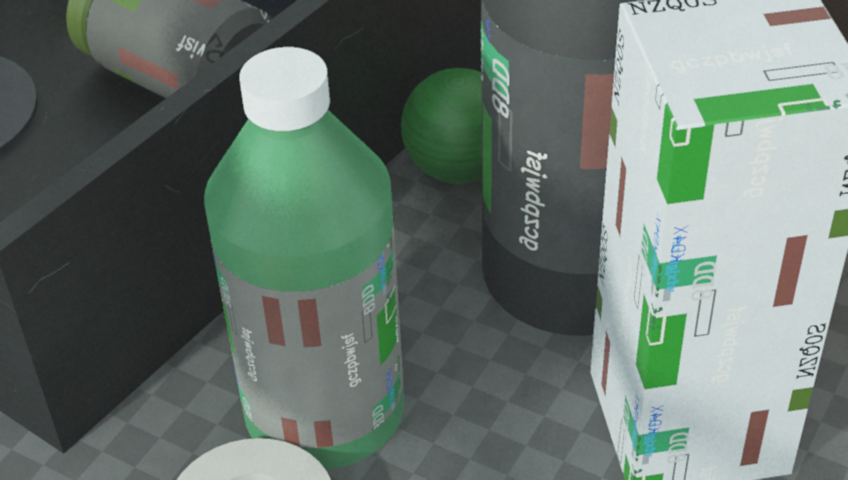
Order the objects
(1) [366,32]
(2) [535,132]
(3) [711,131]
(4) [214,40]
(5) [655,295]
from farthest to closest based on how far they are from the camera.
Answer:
(4) [214,40] → (1) [366,32] → (2) [535,132] → (5) [655,295] → (3) [711,131]

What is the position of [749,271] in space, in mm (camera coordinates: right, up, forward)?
(113, -11, 498)

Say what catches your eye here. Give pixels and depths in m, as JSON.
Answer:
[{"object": "bottle", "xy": [307, 267], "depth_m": 0.515}]

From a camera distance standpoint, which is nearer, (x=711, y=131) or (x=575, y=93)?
(x=711, y=131)

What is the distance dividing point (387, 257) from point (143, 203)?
0.11 m

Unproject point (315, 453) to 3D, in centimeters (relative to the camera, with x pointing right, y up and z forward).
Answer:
(-4.5, -8.8, 59.1)

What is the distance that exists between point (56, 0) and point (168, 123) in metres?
0.30

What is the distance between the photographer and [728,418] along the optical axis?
556 millimetres

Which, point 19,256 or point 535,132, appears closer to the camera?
point 19,256

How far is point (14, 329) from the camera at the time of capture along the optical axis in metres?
0.56

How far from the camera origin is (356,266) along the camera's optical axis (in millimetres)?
525

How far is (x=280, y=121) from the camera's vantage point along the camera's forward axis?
493 millimetres

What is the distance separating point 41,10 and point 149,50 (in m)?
0.14

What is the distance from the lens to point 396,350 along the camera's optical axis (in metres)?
0.58

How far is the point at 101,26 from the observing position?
74.5 cm

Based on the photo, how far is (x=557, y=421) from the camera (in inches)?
24.14

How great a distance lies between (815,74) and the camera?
462 mm

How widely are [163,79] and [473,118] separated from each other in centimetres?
16.5
